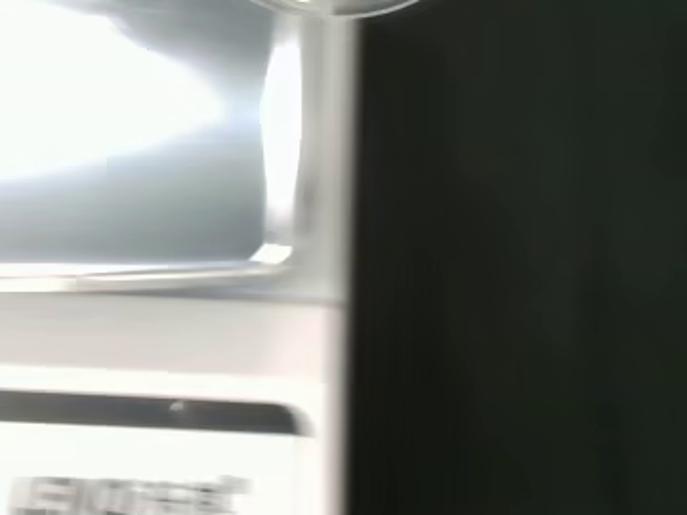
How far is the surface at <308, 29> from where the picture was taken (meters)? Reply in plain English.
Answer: The range from the camera to the surface at <308, 29> is 0.262 m.
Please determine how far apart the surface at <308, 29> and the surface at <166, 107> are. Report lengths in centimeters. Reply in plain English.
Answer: A straight line from the surface at <308, 29> to the surface at <166, 107> would be 3.6 cm long.
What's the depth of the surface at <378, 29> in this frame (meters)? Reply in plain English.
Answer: The surface at <378, 29> lies at roughly 0.333 m from the camera.
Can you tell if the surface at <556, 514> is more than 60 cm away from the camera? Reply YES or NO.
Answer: NO
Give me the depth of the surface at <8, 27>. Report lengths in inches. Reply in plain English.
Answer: The camera sees the surface at <8, 27> at a depth of 10.6 in.
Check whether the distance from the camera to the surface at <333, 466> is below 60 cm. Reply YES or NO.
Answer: YES
